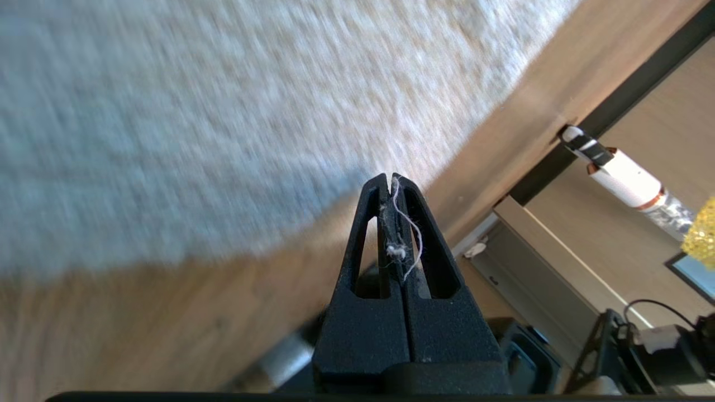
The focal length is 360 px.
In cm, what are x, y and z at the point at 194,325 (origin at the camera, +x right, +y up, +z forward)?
(-10.5, -7.7, 23.2)

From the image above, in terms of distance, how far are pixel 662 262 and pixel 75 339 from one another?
112.0 cm

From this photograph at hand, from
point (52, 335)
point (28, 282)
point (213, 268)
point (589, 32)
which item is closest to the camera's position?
point (28, 282)

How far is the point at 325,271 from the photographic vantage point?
334 mm

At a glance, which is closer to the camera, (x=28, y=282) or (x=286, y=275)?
(x=28, y=282)

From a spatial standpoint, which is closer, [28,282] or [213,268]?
[28,282]

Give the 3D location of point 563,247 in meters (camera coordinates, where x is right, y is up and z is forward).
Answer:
(0.638, -0.131, 1.118)

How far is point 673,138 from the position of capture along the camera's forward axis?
2.979 ft

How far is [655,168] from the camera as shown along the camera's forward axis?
0.93 meters

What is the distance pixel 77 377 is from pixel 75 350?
0.109ft

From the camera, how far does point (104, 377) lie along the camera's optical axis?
204mm

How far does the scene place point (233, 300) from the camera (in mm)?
245

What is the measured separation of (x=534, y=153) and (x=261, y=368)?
0.66 metres

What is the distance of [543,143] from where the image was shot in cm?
73.3

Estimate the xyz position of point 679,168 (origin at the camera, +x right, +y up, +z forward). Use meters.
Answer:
(0.799, 0.088, 0.893)

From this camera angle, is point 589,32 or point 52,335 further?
point 589,32

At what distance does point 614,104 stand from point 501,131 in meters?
0.81

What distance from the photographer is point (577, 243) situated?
3.541 feet

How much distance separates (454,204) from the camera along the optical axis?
0.54 m

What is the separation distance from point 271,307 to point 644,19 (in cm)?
54.3

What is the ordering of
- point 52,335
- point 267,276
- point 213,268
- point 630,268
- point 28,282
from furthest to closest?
point 630,268 → point 267,276 → point 213,268 → point 52,335 → point 28,282

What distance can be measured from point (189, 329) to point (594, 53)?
48.0 cm

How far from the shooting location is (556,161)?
41.37 inches
